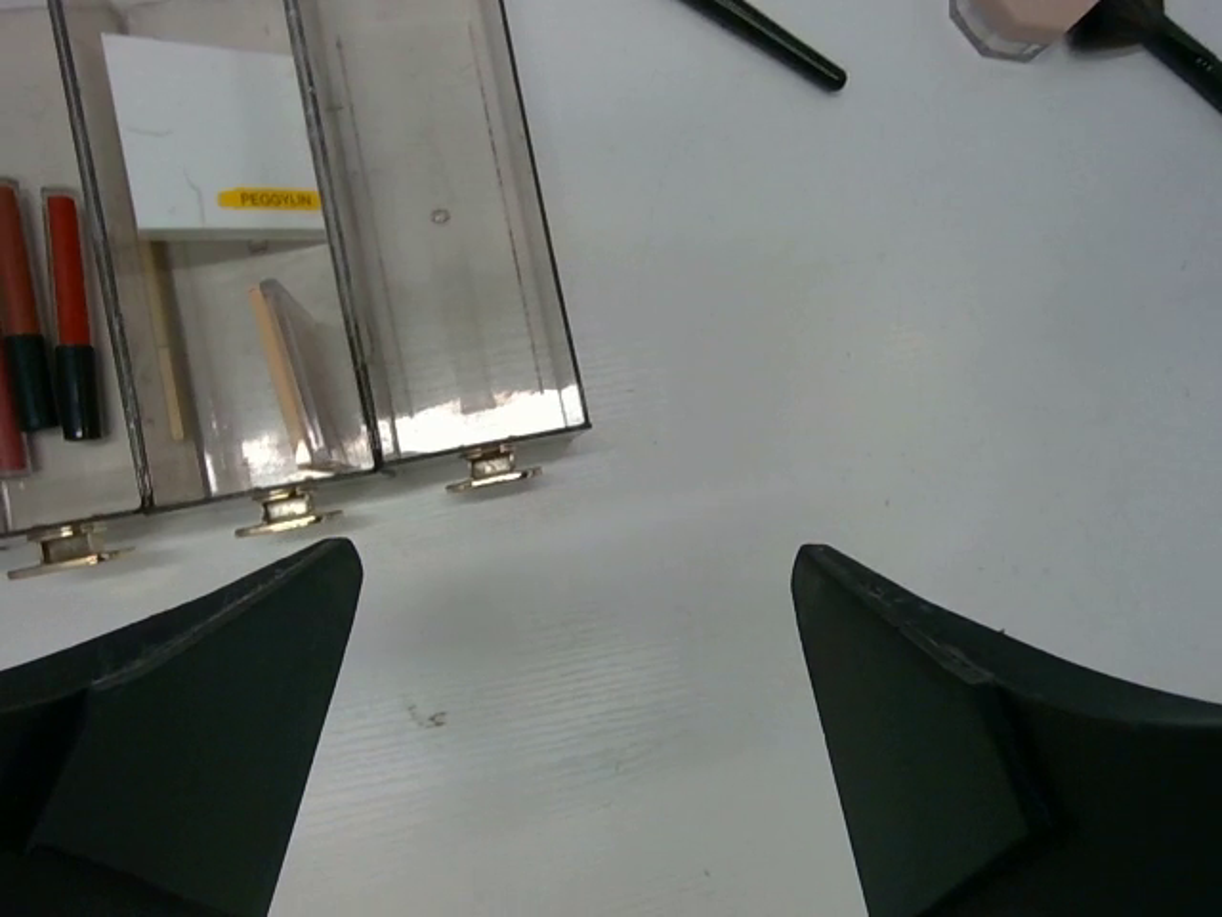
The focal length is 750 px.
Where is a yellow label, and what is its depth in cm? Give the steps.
Location: (239, 199)
Edges: (218, 197), (319, 200)
Apparent size = √((319 - 218)² + (200 - 197)²) = 101 px
Real size ≈ 3.8 cm
Depth = focal length · real size / apparent size = 750 · 3.8 / 101 = 28.2 cm
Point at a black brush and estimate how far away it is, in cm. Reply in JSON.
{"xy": [1089, 37], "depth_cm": 37.9}
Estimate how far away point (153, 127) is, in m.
0.279
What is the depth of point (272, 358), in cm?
25.6
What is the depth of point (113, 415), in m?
0.308
